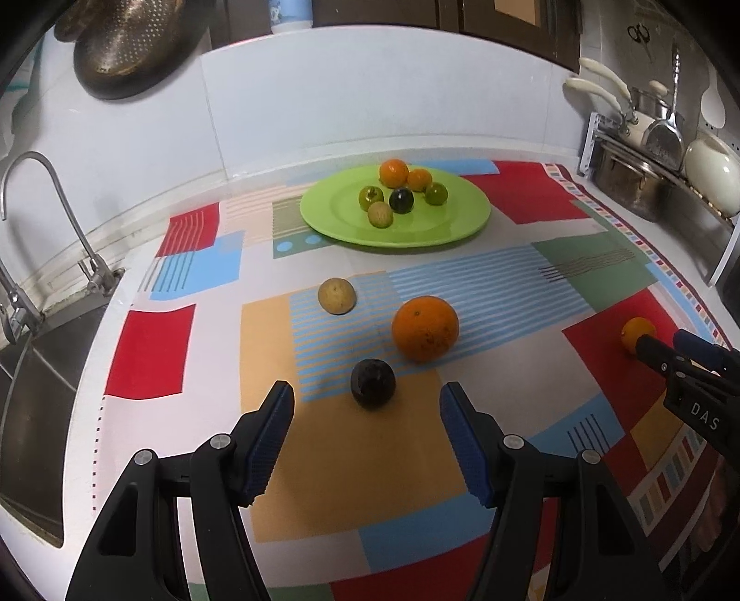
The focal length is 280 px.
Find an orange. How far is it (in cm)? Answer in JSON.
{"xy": [425, 328], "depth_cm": 15.8}
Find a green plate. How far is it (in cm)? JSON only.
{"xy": [329, 207], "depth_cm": 30.6}
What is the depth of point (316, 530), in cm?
11.2
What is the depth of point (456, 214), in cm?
29.1
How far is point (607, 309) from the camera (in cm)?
19.7
